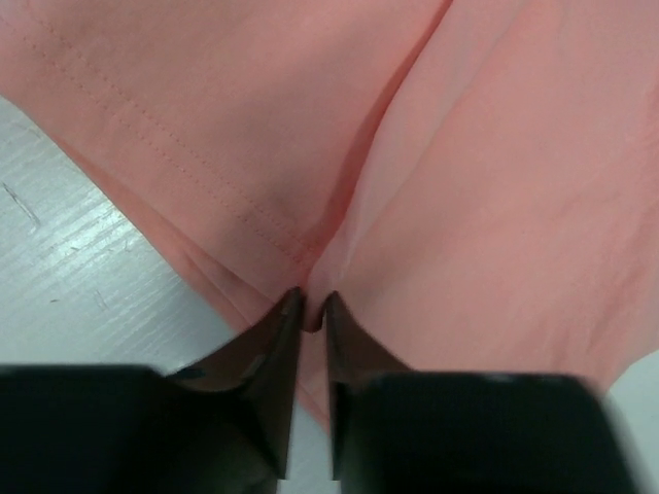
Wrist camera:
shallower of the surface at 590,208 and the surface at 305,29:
surface at 305,29
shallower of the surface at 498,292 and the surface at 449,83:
surface at 449,83
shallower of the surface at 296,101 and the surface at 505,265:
surface at 296,101
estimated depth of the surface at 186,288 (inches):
6
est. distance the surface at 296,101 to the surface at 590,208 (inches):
6
